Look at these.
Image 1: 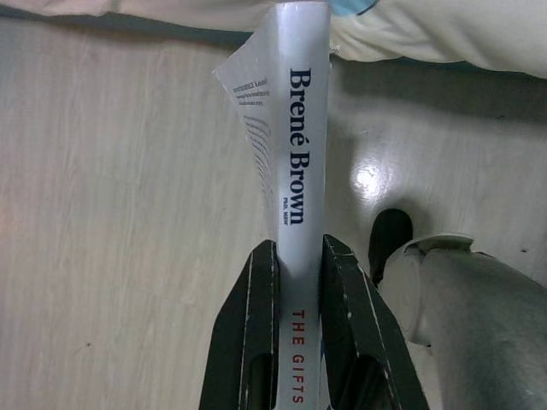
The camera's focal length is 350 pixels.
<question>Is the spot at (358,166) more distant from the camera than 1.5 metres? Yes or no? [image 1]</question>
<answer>no</answer>
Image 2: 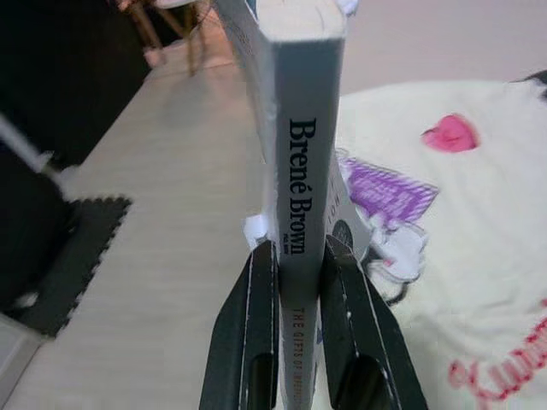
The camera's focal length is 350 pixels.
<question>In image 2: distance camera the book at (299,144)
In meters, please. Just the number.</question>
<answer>0.067</answer>
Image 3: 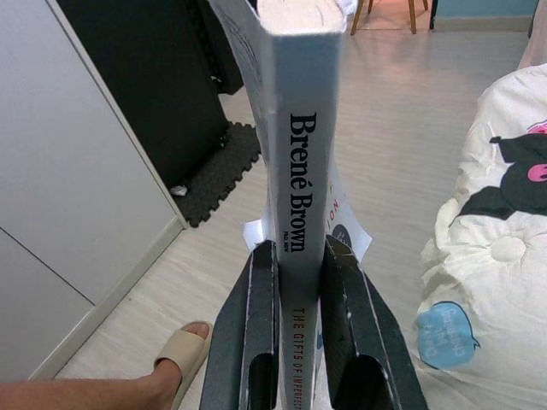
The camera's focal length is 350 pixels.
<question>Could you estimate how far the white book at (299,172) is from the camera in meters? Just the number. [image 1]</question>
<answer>0.081</answer>
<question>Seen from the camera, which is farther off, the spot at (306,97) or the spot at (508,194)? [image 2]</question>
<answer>spot at (508,194)</answer>
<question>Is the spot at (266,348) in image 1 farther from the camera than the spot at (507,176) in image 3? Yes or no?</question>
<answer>no</answer>
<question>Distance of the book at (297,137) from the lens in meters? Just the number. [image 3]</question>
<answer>0.064</answer>
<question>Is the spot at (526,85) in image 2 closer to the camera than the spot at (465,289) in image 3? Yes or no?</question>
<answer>no</answer>
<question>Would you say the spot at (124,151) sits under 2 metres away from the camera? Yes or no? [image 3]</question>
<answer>yes</answer>
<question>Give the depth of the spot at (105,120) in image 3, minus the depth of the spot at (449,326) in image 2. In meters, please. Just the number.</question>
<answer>0.556</answer>
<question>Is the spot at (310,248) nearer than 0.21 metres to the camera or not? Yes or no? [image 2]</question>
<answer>yes</answer>
